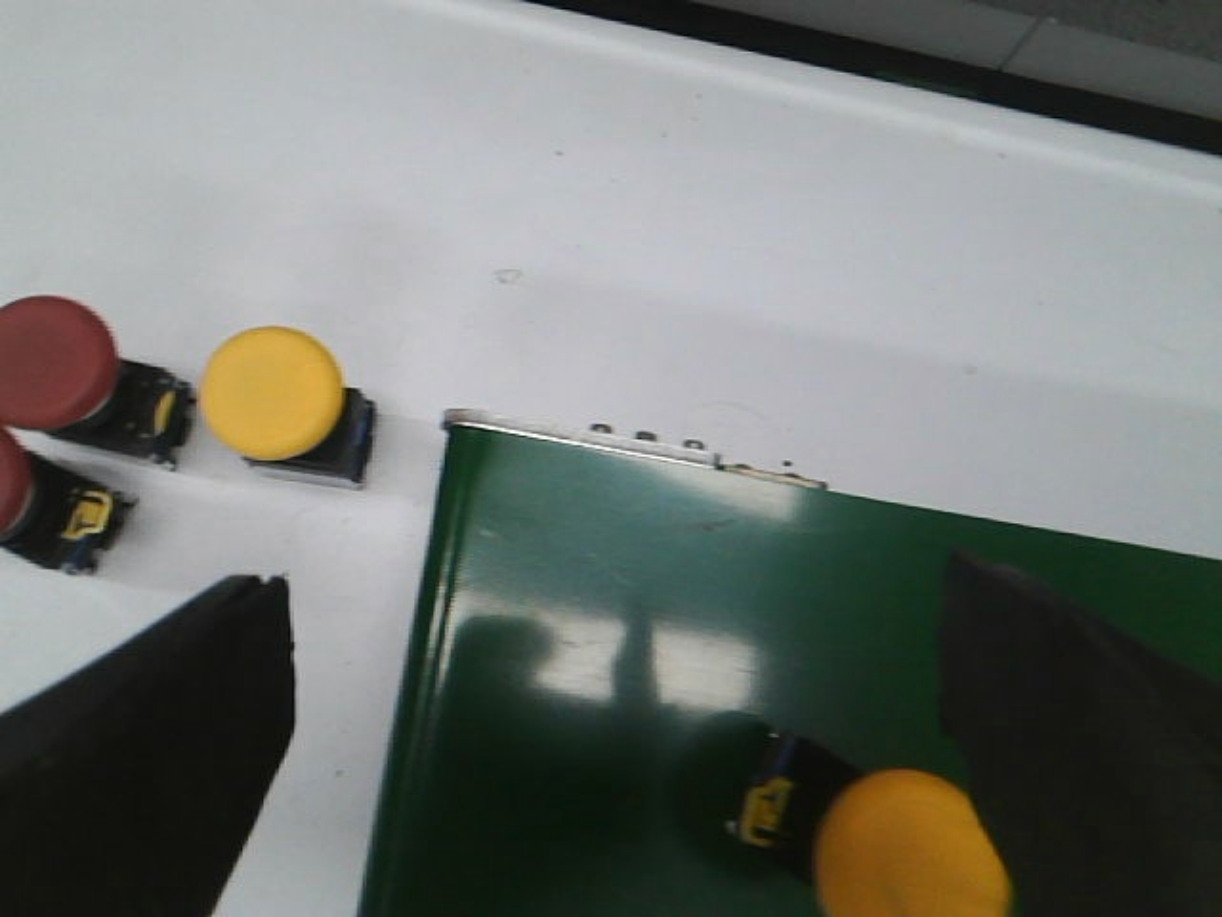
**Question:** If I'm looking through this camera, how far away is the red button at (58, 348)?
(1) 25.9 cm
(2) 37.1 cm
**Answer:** (1)

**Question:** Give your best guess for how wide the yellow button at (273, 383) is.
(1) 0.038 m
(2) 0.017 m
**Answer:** (1)

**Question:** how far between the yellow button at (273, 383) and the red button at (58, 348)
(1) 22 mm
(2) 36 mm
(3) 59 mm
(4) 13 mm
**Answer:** (3)

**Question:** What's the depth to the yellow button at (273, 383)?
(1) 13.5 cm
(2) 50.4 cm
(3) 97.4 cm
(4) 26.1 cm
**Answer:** (4)

